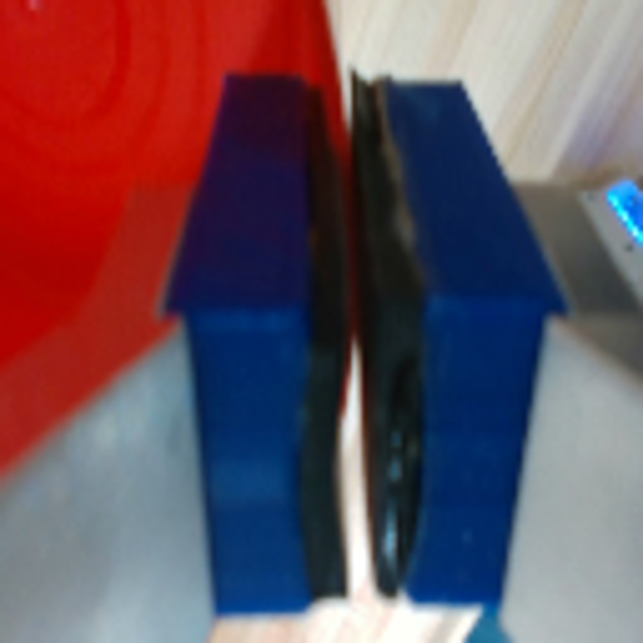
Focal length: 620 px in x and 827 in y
Prompt: What depth does the camera see the spot at (580, 57) at?
Response: 0.585 m.

Prompt: What's the length of the vector from the spot at (550, 82) to the spot at (550, 27)?
Response: 0.038 m.

Prompt: Guess how far the spot at (550, 27) is from the lens.
Response: 0.578 m.

Prompt: Measure the spot at (509, 143) to the spot at (580, 57), straight line.
Response: 0.083 m.

Prompt: depth of the spot at (509, 143)
Response: 0.618 m.

Prompt: How far from the camera would you say the spot at (519, 143) is?
Response: 0.617 m.

Prompt: Straight-line distance, the spot at (514, 72) to the spot at (519, 143)?
Response: 0.052 m.

Prompt: Determine whether the spot at (514, 72) is located at a distance greater than 0.3 m from the camera. True or false?
Response: True.

